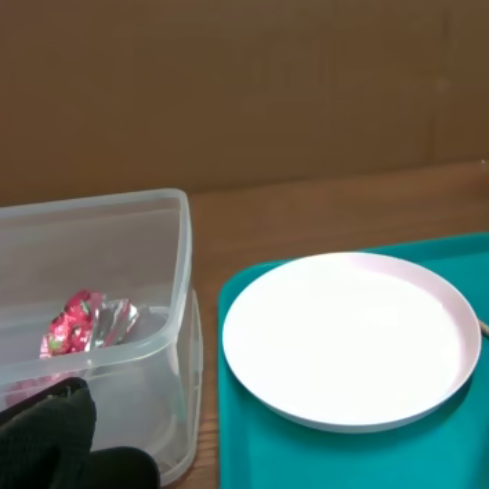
At what distance from the camera does the red wrapper at x=76, y=323 appear (m)? Tell me briefly. -> It's about 0.330 m away.
What does the pale plate at x=350, y=339 measure across (m)? Tell me briefly. -> roughly 0.180 m
